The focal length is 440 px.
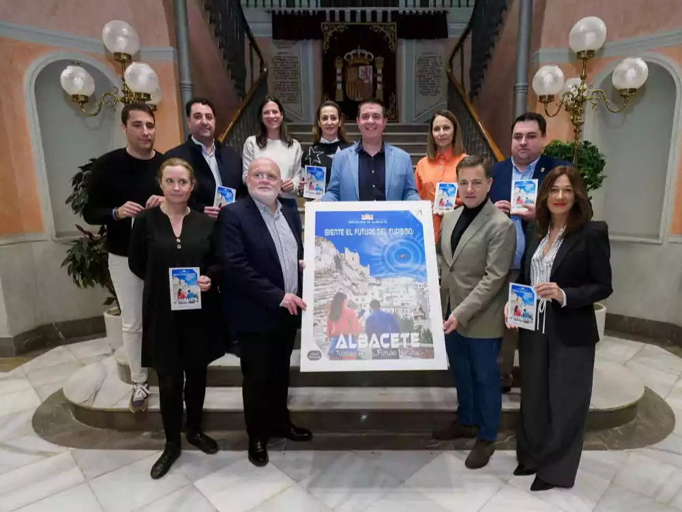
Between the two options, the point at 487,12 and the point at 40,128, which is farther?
the point at 487,12

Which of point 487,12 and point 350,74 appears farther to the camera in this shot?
point 350,74

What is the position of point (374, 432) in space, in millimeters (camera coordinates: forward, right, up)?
(2784, 218, -1129)

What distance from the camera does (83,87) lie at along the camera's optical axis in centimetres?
414

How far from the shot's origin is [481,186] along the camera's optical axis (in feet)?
7.08

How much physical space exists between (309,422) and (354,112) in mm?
7748

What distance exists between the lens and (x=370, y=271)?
2.17 meters

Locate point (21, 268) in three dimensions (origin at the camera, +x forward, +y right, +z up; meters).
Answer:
(4.46, -3.18, -0.13)

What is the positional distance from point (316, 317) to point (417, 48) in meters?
8.29

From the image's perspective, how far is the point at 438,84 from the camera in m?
8.92

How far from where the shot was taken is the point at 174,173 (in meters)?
2.20

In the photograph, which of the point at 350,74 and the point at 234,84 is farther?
the point at 350,74

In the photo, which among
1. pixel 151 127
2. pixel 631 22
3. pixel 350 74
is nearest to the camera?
pixel 151 127

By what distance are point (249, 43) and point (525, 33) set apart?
183 inches

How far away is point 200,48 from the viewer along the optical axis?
543 centimetres

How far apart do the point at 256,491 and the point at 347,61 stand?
838cm

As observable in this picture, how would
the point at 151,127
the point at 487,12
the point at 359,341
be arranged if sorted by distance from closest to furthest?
the point at 359,341
the point at 151,127
the point at 487,12

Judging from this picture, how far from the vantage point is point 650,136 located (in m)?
4.66

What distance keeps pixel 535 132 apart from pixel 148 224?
213cm

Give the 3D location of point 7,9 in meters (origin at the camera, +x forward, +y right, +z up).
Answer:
(4.30, -3.20, 2.36)

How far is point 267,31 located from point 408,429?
8.26 m

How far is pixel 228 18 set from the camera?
20.6 ft

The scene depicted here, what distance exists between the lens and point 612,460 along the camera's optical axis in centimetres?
250
